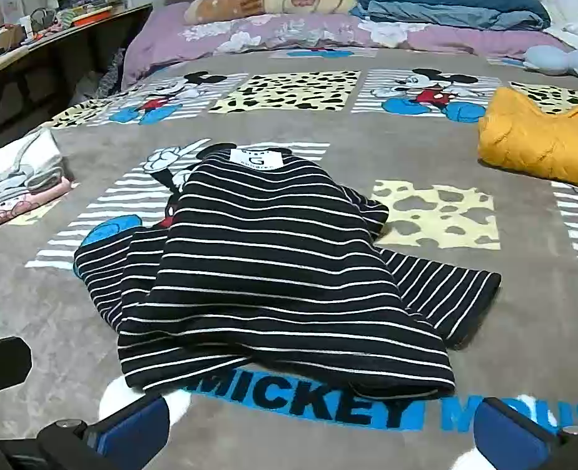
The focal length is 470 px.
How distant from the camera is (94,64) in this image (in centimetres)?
207.8

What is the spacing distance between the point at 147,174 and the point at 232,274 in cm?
40.9

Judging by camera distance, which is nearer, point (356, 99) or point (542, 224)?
point (542, 224)

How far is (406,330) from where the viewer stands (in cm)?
30.5

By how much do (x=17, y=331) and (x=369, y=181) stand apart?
42.8 centimetres

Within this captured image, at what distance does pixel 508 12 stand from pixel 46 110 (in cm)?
209.1

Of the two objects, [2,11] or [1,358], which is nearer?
[1,358]

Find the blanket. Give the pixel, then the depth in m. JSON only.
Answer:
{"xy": [547, 316], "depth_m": 0.338}

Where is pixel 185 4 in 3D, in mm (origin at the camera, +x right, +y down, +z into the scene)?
(-413, -912, 1649)

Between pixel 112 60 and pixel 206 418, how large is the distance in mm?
1939

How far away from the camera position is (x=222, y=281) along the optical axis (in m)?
0.319

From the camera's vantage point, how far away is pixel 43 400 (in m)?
0.325

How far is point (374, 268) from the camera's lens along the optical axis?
333 millimetres

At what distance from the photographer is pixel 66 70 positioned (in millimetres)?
2124

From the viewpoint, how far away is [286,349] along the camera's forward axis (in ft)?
1.026

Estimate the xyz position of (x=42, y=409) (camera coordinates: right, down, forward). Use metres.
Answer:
(-0.200, 0.133, 0.318)

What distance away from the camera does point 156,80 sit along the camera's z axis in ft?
4.050

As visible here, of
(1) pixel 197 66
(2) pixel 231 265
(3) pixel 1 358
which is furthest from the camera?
(1) pixel 197 66
